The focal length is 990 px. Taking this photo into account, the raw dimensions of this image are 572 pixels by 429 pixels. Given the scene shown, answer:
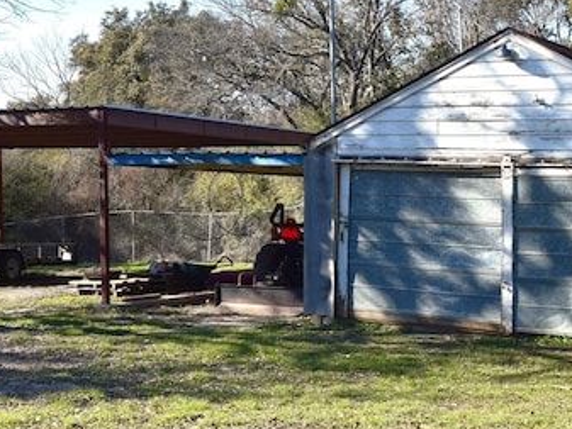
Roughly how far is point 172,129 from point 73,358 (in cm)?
568

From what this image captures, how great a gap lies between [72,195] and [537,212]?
69.9 ft

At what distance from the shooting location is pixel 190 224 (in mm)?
27866

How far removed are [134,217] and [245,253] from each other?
3.44m

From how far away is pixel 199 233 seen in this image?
27.8m

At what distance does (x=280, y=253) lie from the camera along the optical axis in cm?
1531

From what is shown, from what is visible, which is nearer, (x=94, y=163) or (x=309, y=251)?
(x=309, y=251)

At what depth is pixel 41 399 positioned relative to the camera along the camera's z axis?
28.1 ft

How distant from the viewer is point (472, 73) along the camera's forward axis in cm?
1275

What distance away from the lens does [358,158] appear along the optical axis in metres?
13.6

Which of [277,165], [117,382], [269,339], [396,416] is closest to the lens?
[396,416]

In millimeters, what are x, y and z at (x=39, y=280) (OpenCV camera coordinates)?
(-5161, 1388, 20614)

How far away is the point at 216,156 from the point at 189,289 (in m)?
2.90

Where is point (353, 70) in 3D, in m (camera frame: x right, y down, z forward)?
(2.54, -5.41, 37.02)

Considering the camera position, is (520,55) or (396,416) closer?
(396,416)

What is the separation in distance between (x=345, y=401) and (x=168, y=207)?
2427 centimetres

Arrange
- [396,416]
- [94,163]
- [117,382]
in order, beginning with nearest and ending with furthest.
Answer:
1. [396,416]
2. [117,382]
3. [94,163]

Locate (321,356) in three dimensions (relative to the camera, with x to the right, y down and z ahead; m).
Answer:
(0.39, 1.58, 11.02)

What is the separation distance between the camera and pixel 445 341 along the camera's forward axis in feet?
40.3

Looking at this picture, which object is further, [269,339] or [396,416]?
[269,339]

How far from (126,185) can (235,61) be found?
6.86 metres

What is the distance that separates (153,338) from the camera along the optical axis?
12192mm

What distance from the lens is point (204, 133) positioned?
16534mm
